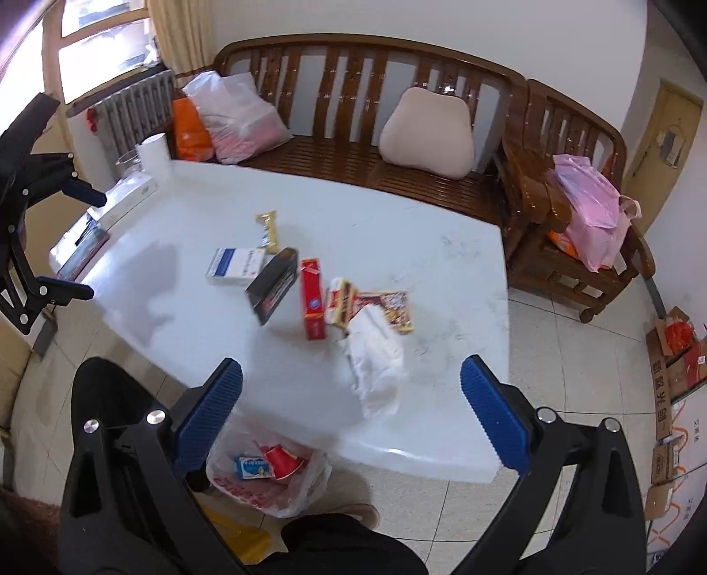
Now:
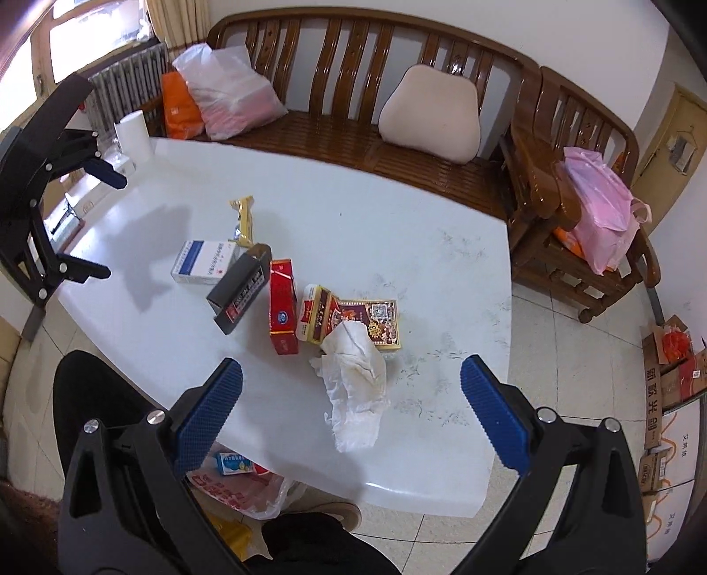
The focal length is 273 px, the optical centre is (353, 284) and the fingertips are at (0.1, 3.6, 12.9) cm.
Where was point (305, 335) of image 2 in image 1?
[334, 318]
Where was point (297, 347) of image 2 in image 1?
[324, 331]
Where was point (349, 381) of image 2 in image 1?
[373, 356]
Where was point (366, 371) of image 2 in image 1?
[387, 347]
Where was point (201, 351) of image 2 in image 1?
[237, 339]
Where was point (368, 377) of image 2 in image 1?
[388, 352]
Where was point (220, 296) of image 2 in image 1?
[258, 289]
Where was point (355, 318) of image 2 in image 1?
[374, 305]
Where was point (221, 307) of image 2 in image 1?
[260, 297]
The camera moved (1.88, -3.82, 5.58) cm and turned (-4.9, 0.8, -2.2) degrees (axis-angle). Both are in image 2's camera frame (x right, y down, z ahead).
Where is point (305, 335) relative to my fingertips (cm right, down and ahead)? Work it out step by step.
Same point in image 1: (334, 318)
Lens distortion: small
Without the rotation = (334, 318) rotated by (4.9, -0.8, 2.2) degrees = (329, 294)
Disparity in y = 294 − 335 = -41 px
Pixels from centre = 294 − 284 = 10 px
Depth = (focal length × move down − pixels from centre × move ahead) ÷ disparity = (273 × (-3.82) − 10 × 5.58) ÷ (-41) = (-1042.86 − 55.8) ÷ (-41) = -1098.66 ÷ (-41) = 26.8 cm
Right of the camera = (x − centre x) × depth ÷ focal length = (305 − 353) × 26.8 ÷ 273 = -4.7 cm
Down from the camera = (y − centre y) × depth ÷ focal length = (335 − 284) × 26.8 ÷ 273 = 5.0 cm
Offset = (right, down, depth) − fingertips = (-4.7, 5.0, 26.8) − (0.1, 3.6, 12.9) = (-4.8, 1.4, 13.9) cm
Is that point where the fingertips would close? no
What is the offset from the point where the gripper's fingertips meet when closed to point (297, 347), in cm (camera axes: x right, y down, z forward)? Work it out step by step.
Same point in image 1: (324, 331)
Lens distortion: small
Without the rotation = (324, 331) rotated by (4.9, -0.8, 2.2) degrees = (319, 306)
Disparity in y = 306 − 347 = -41 px
Pixels from centre = 306 − 284 = 22 px
Depth = (focal length × move down − pixels from centre × move ahead) ÷ disparity = (273 × (-3.82) − 22 × 5.58) ÷ (-41) = (-1042.86 − 122.76) ÷ (-41) = -1165.62 ÷ (-41) = 28.4 cm
Right of the camera ≈ -6.1 cm
Down from the camera ≈ 6.8 cm
Offset = (right, down, depth) − fingertips = (-6.1, 6.8, 28.4) − (0.1, 3.6, 12.9) = (-6.2, 3.2, 15.5) cm
Is that point where the fingertips would close? no
